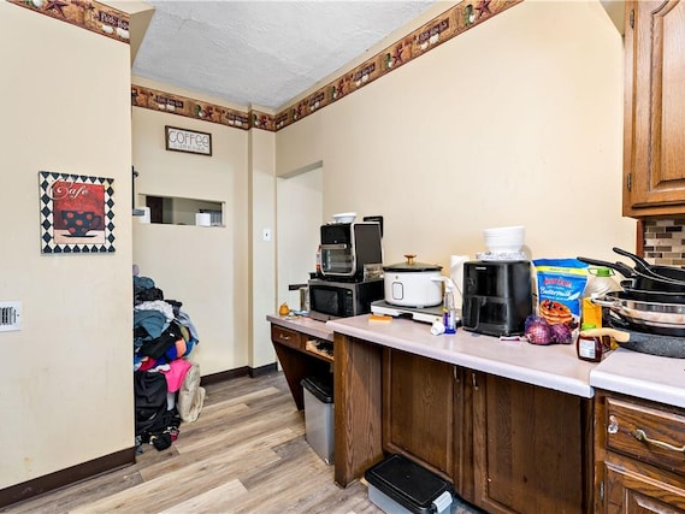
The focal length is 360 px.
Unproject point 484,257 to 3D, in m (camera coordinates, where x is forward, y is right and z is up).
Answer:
(1.66, 0.67, 0.00)

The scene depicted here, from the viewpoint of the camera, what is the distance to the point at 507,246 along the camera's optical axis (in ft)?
5.32

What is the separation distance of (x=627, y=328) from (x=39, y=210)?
8.87 feet

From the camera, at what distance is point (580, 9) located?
5.09 feet

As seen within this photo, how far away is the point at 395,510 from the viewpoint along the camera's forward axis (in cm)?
166

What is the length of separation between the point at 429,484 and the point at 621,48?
2.06 m

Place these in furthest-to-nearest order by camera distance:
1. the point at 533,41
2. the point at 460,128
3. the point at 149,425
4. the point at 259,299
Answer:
1. the point at 259,299
2. the point at 149,425
3. the point at 460,128
4. the point at 533,41

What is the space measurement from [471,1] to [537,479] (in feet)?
7.78

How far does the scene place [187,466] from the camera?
84.7 inches

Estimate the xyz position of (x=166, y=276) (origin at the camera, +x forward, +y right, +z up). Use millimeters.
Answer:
(3221, -1551, -171)

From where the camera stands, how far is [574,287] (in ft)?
4.80

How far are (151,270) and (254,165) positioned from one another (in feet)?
4.51

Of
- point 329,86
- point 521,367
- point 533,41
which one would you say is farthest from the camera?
point 329,86

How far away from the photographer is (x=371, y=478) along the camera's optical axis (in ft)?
5.70

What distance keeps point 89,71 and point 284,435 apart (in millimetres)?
2534

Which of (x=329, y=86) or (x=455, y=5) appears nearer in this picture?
(x=455, y=5)

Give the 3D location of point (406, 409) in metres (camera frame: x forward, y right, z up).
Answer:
(1.90, 0.34, -0.82)

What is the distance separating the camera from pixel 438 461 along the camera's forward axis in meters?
1.73

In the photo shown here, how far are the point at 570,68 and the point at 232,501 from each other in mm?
2643

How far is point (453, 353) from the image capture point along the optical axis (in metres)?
1.29

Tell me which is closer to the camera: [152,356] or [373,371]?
[373,371]

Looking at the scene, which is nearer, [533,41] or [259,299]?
[533,41]

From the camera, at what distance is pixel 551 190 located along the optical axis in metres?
1.66
